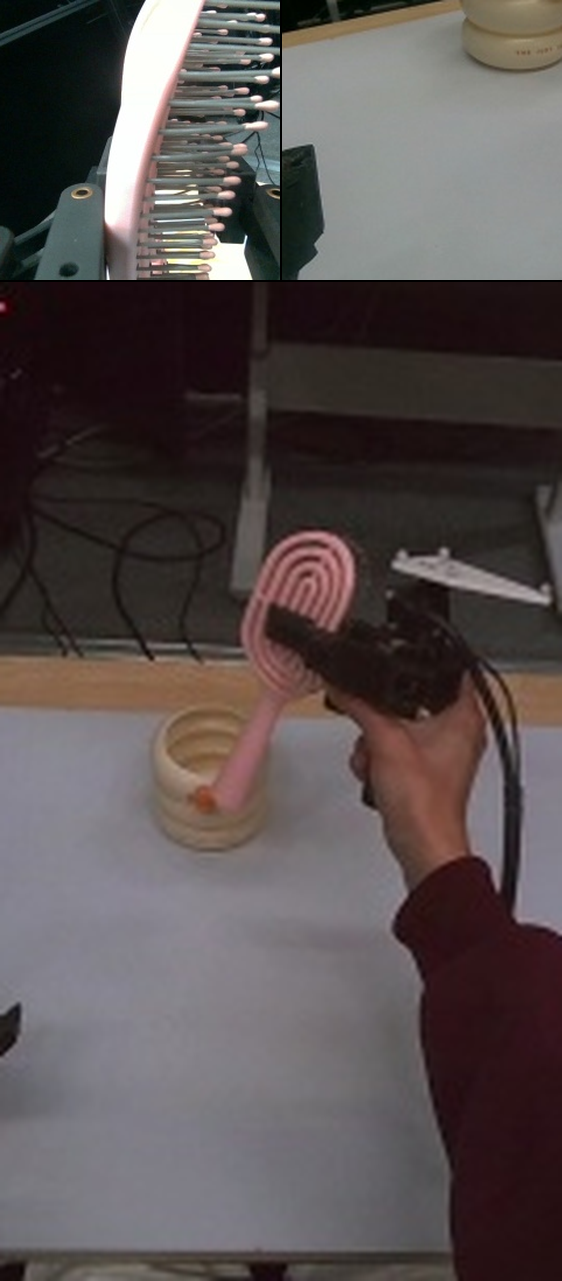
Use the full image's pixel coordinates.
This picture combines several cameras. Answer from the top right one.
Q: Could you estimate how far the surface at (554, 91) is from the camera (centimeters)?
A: 29.1
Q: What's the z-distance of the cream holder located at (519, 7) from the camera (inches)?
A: 11.1
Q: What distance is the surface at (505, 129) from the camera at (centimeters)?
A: 25.9
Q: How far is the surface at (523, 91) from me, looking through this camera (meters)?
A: 0.295
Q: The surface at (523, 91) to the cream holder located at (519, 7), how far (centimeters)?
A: 6.5
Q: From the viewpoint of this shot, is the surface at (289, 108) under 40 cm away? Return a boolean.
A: true
